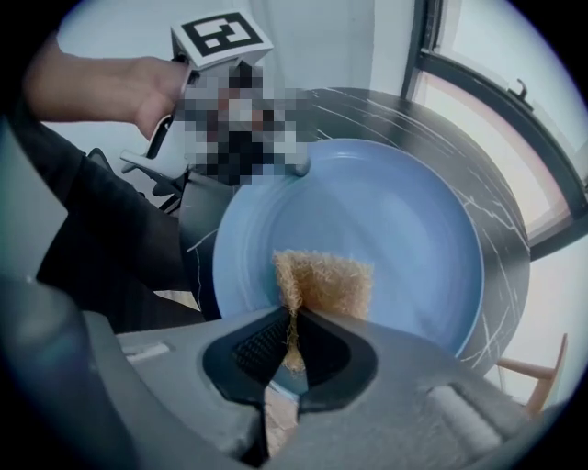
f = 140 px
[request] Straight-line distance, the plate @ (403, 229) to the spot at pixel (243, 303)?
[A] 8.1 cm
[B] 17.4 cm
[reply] [B]
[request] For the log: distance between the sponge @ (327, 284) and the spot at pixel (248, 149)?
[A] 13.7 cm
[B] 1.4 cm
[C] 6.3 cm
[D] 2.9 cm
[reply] [A]
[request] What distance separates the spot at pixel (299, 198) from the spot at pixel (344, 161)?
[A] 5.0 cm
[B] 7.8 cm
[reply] [B]
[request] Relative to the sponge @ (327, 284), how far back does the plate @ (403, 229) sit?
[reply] 2.0 cm
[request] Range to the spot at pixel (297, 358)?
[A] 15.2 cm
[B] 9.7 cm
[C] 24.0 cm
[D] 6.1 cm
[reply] [B]
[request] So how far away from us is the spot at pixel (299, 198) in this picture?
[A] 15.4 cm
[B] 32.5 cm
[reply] [A]
